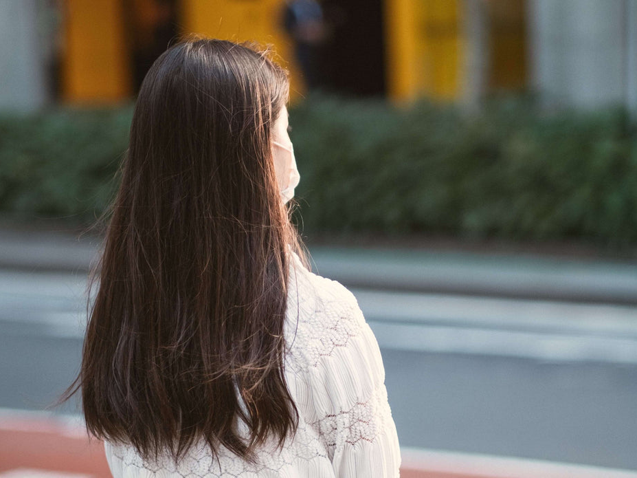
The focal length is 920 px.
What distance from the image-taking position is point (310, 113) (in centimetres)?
1170

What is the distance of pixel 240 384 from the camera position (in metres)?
1.48

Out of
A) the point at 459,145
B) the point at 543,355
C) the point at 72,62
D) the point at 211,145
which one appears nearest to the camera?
the point at 211,145

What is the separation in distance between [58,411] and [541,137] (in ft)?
21.5

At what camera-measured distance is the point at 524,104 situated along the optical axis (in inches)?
446

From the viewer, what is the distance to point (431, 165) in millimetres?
10685

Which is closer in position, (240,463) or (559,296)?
(240,463)

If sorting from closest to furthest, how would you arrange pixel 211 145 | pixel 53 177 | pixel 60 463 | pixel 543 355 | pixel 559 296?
1. pixel 211 145
2. pixel 60 463
3. pixel 543 355
4. pixel 559 296
5. pixel 53 177

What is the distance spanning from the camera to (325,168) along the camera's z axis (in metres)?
11.1

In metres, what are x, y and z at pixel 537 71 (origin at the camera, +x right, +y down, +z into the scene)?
(2.90, -2.23, 12.22)

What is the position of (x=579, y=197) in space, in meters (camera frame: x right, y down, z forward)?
(2.76, -0.44, 9.73)

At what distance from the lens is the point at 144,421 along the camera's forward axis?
1.54 m

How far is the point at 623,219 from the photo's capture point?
9.56 m

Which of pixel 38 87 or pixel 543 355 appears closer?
pixel 543 355

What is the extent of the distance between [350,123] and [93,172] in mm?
3645

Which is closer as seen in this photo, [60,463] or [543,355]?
[60,463]

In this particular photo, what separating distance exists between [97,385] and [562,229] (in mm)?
8857

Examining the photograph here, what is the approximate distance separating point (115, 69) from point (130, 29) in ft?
3.11

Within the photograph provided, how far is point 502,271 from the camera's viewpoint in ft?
29.8

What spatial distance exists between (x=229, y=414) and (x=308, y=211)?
381 inches

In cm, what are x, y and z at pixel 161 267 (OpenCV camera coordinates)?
(-26, 5, 152)

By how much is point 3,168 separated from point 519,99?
6979 millimetres

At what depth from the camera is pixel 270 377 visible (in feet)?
4.83
